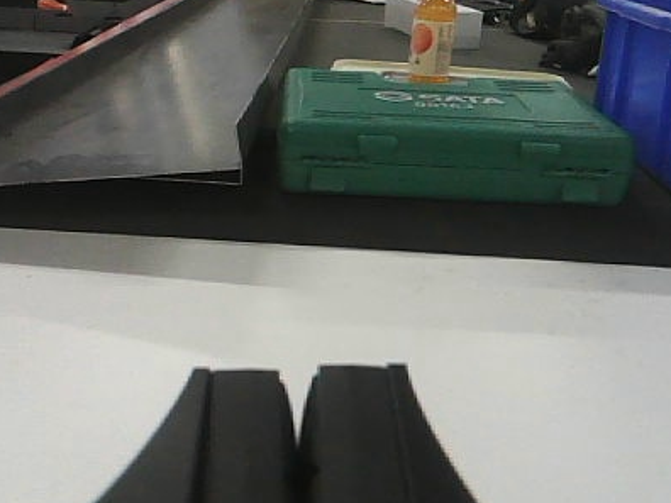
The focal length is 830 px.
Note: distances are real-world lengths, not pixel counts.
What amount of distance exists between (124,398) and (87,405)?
24 millimetres

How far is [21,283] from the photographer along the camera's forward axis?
2.258 feet

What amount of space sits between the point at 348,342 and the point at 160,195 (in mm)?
297

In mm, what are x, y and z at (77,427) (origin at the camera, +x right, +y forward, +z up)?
(-157, 510, -107)

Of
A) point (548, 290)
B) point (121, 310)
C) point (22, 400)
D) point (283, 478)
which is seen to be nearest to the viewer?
point (283, 478)

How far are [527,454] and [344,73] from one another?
0.60 metres

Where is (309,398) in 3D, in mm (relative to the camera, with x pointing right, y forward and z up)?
(-3, 110, -19)

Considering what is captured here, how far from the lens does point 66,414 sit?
52.2cm

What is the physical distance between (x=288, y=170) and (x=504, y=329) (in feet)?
0.89

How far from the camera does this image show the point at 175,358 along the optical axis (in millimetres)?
596

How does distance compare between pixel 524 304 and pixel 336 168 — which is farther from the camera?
pixel 336 168

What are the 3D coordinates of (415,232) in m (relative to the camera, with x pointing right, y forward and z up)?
(0.078, 0.818, 0.018)

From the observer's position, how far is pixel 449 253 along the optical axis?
0.81 m

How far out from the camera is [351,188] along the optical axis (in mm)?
826

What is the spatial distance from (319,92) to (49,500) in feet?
1.89

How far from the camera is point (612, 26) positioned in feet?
3.47

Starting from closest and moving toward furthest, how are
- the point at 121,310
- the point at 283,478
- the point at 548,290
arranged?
1. the point at 283,478
2. the point at 121,310
3. the point at 548,290

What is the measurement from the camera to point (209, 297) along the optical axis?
2.266 feet

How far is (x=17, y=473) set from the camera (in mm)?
468

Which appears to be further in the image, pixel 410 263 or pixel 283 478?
pixel 410 263

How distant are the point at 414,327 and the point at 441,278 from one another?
10.4cm

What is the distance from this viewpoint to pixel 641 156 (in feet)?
3.16

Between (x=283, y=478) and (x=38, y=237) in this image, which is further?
(x=38, y=237)
